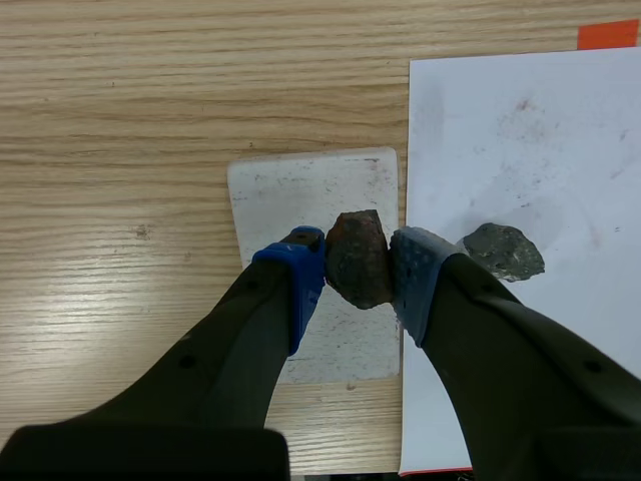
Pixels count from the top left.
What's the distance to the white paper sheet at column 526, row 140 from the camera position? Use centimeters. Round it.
15 cm.
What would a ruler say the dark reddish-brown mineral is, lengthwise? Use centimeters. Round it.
3 cm.
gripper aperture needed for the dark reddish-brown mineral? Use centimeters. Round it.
2 cm.
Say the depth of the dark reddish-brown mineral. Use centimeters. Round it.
13 cm.
